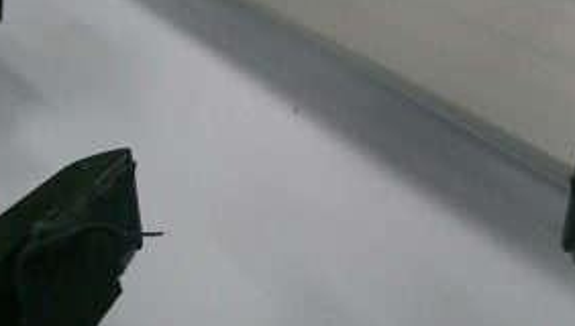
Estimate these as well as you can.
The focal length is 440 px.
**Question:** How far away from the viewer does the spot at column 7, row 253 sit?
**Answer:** 5.9 cm

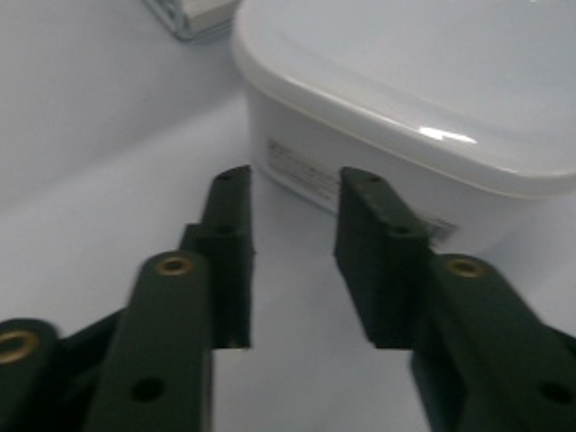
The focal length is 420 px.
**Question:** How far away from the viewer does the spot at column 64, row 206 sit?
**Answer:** 16.0 cm

